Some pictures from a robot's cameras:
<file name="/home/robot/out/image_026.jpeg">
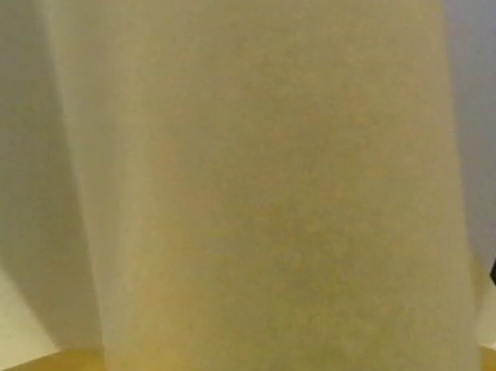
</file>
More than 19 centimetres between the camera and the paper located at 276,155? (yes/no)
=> No
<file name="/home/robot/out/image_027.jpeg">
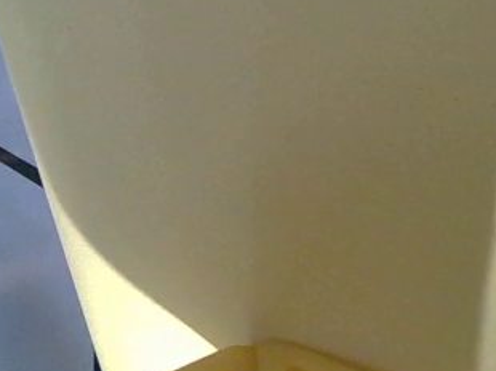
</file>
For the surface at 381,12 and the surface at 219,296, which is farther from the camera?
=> The surface at 219,296
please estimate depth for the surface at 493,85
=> 6.1 centimetres
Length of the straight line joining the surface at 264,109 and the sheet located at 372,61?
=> 1.7 centimetres
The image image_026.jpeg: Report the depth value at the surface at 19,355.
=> 9.8 centimetres
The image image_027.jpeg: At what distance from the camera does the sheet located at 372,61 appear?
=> 6.8 centimetres
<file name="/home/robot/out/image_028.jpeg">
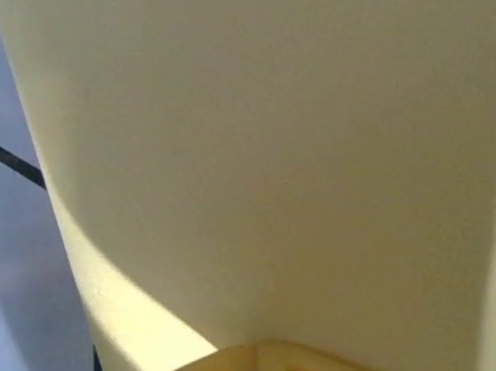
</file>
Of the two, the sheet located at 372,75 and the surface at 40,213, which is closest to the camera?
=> The sheet located at 372,75
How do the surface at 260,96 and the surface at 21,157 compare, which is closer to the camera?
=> The surface at 260,96
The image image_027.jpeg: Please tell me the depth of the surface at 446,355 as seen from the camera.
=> 7.3 centimetres
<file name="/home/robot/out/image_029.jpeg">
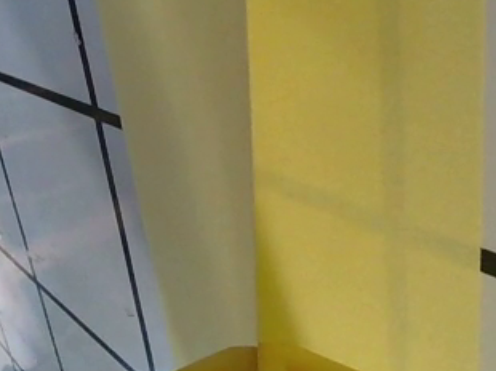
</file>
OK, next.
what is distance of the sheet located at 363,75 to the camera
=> 9.1 centimetres
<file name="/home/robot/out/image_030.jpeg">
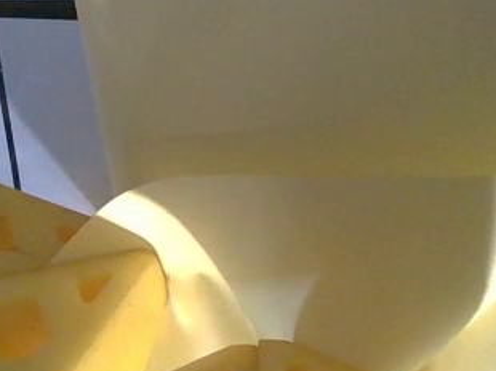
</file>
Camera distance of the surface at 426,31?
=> 7.0 centimetres
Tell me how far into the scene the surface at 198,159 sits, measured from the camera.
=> 10.4 centimetres
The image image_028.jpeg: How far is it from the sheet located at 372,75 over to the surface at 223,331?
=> 4.9 centimetres
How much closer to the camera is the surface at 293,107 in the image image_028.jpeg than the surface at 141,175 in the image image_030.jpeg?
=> 4.0 centimetres
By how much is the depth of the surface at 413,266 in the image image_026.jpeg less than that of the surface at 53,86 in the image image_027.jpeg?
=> 3.7 centimetres
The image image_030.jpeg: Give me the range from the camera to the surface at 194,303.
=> 11.0 centimetres
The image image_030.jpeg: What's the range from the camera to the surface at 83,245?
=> 11.2 centimetres
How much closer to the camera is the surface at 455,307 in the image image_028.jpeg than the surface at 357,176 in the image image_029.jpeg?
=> 3.0 centimetres
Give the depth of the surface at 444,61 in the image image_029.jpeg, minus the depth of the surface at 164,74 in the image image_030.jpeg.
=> -2.3 centimetres
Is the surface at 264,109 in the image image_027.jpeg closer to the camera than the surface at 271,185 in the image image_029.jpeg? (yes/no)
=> Yes
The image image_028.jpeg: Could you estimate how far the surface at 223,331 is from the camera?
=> 9.9 centimetres
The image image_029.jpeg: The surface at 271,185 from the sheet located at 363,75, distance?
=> 3.3 centimetres
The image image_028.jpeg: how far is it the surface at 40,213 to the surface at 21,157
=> 1.4 centimetres
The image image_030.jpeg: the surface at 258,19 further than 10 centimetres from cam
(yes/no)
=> No
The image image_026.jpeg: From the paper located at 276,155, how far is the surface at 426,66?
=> 2.4 centimetres
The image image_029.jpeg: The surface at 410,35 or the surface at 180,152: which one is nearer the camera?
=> The surface at 410,35
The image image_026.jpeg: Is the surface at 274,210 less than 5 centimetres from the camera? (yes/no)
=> No
